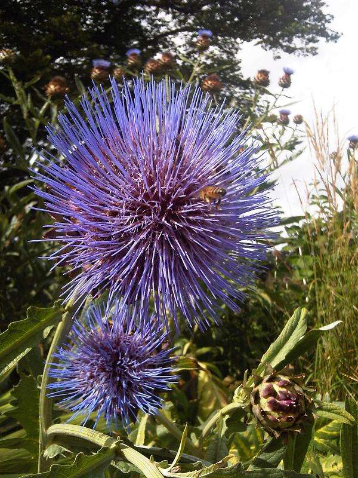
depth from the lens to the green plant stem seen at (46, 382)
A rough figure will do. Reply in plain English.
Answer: It's roughly 388mm from the lens.
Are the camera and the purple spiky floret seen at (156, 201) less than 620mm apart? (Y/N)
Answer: Y
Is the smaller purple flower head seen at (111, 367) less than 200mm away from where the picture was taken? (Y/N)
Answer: N
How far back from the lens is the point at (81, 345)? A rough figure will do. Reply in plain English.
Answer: 451mm from the camera.
